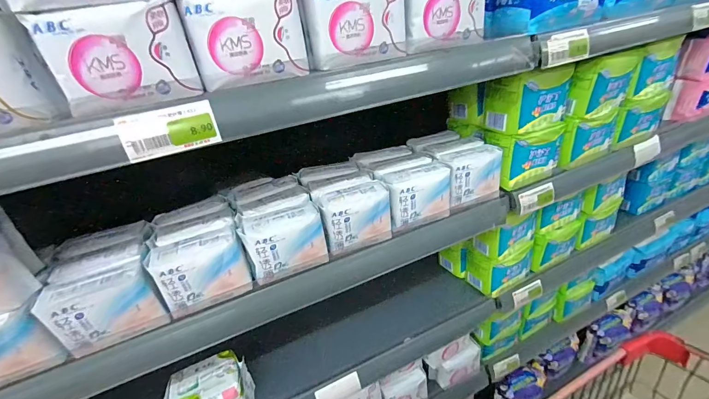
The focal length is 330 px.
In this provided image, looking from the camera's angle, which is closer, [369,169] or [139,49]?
[139,49]

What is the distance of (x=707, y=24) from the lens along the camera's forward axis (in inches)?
21.52

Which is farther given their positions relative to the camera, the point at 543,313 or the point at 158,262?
the point at 543,313

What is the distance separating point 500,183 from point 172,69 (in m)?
0.499

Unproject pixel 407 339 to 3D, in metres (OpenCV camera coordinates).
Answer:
(0.102, 0.267, 0.621)

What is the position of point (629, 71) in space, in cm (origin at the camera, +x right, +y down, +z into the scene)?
(45.4, -21.2, 53.8)

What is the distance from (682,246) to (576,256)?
54.3 cm

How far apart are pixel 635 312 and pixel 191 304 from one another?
1259 millimetres

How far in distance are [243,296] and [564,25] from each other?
0.566m

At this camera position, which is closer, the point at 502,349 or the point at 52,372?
the point at 52,372

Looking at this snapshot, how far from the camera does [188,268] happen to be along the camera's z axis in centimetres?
37.8

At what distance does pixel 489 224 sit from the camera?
21.48 inches

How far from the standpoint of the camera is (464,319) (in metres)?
0.664

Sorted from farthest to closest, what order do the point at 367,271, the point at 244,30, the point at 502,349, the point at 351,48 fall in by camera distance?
the point at 502,349
the point at 367,271
the point at 351,48
the point at 244,30

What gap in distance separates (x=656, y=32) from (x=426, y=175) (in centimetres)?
44.7

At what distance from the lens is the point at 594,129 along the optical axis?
581mm

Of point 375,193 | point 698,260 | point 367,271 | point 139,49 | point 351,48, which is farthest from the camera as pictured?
point 698,260

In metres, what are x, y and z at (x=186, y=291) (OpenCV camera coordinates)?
(-0.201, 0.110, 0.391)

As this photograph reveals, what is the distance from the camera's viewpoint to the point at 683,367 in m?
0.505

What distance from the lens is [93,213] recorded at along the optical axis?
17.65 inches

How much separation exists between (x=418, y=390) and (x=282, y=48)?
2.406 feet

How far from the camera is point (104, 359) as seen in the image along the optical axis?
0.384m

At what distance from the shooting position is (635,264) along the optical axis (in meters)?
0.936
